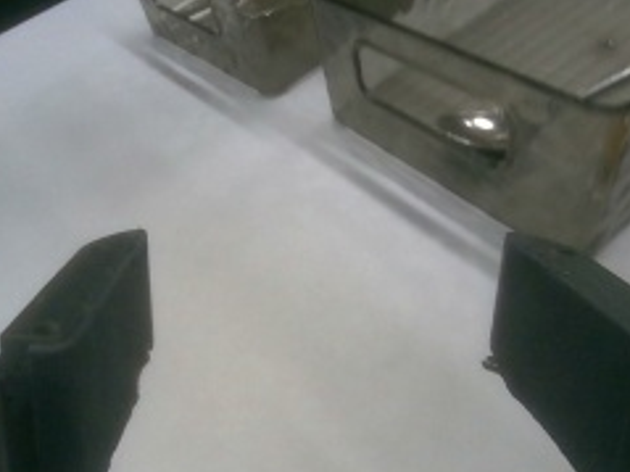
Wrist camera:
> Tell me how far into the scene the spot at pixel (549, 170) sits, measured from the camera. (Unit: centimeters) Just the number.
20.3
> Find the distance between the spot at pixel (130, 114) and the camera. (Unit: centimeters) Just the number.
35.3
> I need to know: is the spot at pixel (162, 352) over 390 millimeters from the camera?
No.
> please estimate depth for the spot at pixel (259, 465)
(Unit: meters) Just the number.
0.198
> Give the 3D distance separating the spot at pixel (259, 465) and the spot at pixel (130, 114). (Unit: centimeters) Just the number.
24.0
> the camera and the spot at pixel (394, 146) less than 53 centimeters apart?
Yes.
